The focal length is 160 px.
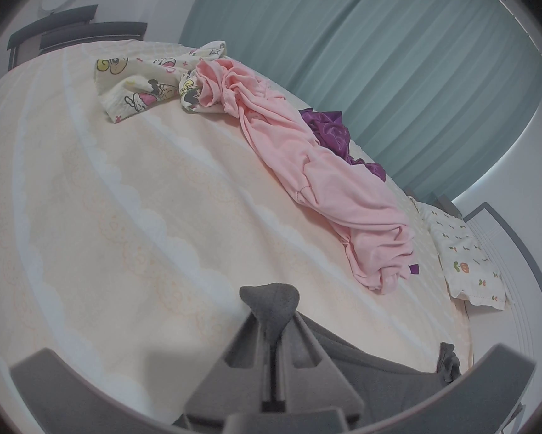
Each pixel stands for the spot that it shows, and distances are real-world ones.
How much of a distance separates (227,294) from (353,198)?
0.143 metres

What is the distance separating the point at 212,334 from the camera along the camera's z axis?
0.232 feet

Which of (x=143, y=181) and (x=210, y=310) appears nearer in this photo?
(x=210, y=310)

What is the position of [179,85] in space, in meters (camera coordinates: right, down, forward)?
(-0.130, -0.188, 0.176)

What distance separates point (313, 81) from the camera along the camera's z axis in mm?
1013

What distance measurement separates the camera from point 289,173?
0.172 m

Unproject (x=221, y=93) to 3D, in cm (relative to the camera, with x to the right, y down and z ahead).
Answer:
(-6.7, -16.8, 18.5)

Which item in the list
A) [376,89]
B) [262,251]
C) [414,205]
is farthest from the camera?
[376,89]

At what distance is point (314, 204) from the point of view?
6.02 inches

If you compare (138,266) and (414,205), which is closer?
(138,266)

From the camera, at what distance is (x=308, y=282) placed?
4.78 inches

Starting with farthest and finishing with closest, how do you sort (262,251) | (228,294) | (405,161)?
(405,161) → (262,251) → (228,294)

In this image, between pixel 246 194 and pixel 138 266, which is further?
pixel 246 194

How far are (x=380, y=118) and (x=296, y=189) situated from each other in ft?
4.274

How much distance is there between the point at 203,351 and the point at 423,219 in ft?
3.411

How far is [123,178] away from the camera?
0.094 metres

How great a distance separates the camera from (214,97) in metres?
0.177

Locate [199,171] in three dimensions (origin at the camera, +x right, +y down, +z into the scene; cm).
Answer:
(-6.2, -3.9, 13.2)

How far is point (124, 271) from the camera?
66 mm

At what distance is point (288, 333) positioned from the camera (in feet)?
0.209

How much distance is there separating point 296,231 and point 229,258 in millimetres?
70

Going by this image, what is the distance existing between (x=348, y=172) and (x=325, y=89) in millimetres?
1293

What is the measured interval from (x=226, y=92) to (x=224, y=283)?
23.3cm
